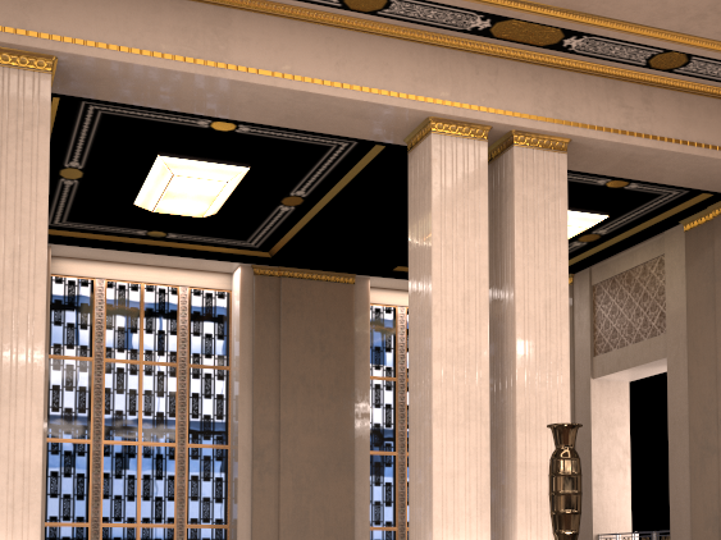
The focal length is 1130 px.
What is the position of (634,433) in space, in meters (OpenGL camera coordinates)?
(5.34, -3.13, -21.65)

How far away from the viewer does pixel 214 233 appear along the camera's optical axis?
17.9m

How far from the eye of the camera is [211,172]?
1496 cm

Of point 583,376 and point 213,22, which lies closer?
point 213,22

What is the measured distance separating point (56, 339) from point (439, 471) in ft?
28.0

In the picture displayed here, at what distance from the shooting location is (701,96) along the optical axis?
46.9 ft

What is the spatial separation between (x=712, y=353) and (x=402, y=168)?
504 centimetres

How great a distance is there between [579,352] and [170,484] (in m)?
7.18

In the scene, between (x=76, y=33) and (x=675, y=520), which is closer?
(x=76, y=33)

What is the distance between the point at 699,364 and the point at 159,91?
8.25 metres

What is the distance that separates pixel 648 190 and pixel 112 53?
759cm

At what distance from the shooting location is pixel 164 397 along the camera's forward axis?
18.7 metres

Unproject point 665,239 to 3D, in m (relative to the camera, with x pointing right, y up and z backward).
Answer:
(4.55, 0.44, -17.05)

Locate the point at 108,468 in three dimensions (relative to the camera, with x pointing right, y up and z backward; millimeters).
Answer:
(-4077, -3189, -18103)

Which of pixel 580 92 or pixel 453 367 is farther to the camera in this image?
pixel 580 92

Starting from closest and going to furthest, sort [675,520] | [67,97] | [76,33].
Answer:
1. [76,33]
2. [67,97]
3. [675,520]

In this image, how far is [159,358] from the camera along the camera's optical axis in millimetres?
18841

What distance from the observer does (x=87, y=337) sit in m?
18.5

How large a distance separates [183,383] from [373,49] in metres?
7.94

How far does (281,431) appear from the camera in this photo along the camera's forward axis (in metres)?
18.5

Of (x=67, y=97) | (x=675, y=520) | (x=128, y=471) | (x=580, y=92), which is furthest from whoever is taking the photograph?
(x=128, y=471)

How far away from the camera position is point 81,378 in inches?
722

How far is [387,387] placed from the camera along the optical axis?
65.9 ft
